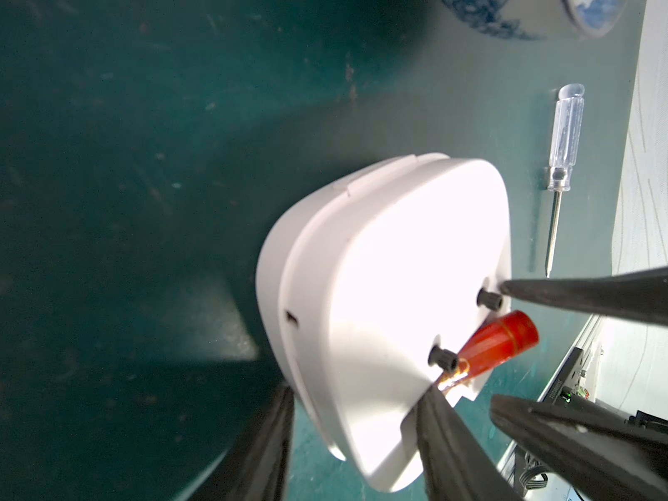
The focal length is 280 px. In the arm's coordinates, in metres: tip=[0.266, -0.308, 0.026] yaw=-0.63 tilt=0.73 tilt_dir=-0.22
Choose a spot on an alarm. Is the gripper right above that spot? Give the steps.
Alarm: at (392, 268)
Spot straight below the gripper: (356, 402)
Error right in the picture ≈ -0.001 m
Error up in the picture ≈ 0.047 m
Picture right, in the arm's axes = (cos(yaw), sin(yaw)) = (cos(-0.63), sin(-0.63)) = (0.808, -0.589)
Picture up, in the arm's axes = (-sin(yaw), cos(yaw)) = (0.589, 0.808)
Move = error right × picture right + error up × picture up = -0.001 × (0.808, -0.589) + 0.047 × (0.589, 0.808) = (0.027, 0.039) m
New position = tip + move = (0.266, -0.308) + (0.027, 0.039) = (0.293, -0.269) m
Distance to move = √(0.027² + 0.039²) = 0.047 m
Lined up (within 0.02 m)? 0.047 ≥ 0.02, so no
